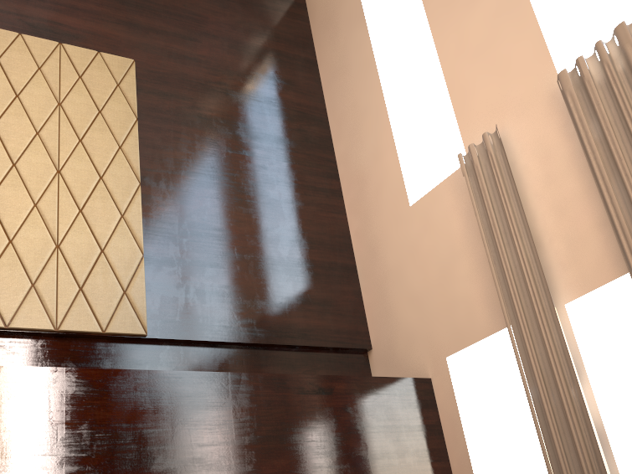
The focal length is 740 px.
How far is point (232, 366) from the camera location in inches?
207

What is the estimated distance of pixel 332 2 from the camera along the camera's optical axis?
7.02m

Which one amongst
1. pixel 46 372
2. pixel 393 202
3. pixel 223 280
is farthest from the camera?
pixel 393 202

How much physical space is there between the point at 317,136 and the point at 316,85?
607mm

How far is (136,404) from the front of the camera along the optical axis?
4.08 meters

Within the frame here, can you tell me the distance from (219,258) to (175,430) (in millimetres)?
1670

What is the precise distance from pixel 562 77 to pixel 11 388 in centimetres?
353

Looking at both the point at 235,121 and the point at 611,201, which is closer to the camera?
the point at 611,201

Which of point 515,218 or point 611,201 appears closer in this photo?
point 611,201

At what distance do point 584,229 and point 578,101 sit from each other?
727 mm

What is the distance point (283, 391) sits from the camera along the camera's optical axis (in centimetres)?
460

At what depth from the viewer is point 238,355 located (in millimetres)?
5318

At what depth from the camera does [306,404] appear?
4.65 metres

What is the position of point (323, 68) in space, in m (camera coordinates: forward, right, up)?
(7.03, 0.07, 1.60)

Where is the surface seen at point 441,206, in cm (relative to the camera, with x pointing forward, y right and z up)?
(538, 90, 22)

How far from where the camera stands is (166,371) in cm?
426

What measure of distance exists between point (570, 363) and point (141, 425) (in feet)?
7.83

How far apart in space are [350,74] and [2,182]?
3.17m

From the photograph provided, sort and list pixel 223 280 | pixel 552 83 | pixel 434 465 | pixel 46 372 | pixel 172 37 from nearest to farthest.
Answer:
pixel 46 372 < pixel 552 83 < pixel 434 465 < pixel 223 280 < pixel 172 37

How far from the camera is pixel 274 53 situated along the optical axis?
6877 mm

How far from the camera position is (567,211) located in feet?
14.5

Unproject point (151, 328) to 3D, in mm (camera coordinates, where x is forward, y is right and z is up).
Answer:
(4981, -1110, -620)

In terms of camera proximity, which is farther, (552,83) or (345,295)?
(345,295)
